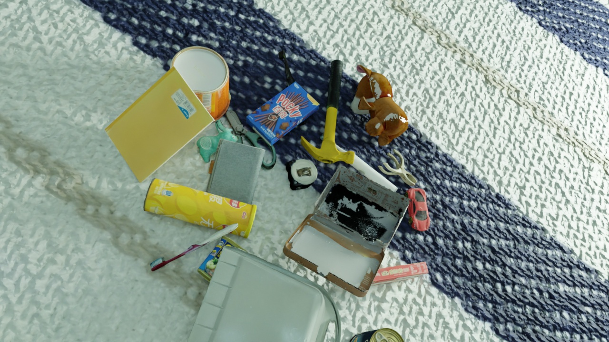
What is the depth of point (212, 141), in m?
0.948
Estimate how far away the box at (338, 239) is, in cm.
89.7
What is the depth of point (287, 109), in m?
1.000
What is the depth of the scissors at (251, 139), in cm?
99.9
